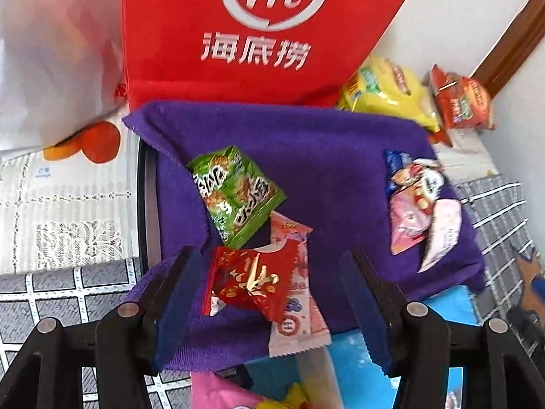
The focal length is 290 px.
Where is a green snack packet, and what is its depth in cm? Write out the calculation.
Pixel: (238, 198)
Opposite edges: (194, 159), (260, 225)
Span in the image = sqrt((260 - 194)^2 + (225 - 159)^2) = 93 px
Physical span ≈ 7.5 cm
Distance = focal length * physical span / span in the image = 290 * 7.5 / 93 = 23.4 cm
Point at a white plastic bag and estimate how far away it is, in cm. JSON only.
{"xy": [42, 79], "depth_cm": 16.1}
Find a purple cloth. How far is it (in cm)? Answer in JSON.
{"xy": [323, 156], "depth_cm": 30.7}
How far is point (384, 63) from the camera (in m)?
0.38
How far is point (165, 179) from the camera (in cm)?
23.3
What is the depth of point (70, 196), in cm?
20.8
